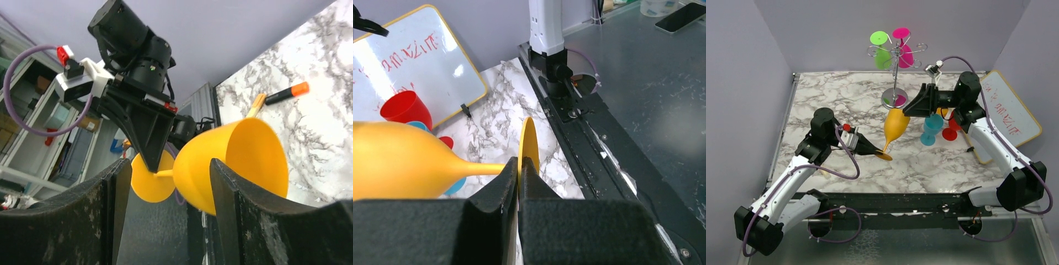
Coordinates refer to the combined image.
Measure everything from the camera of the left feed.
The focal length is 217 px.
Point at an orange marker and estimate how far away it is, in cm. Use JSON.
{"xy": [287, 93], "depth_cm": 52.5}
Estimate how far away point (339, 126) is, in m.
0.41
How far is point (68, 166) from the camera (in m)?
2.04
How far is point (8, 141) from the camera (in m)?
1.88
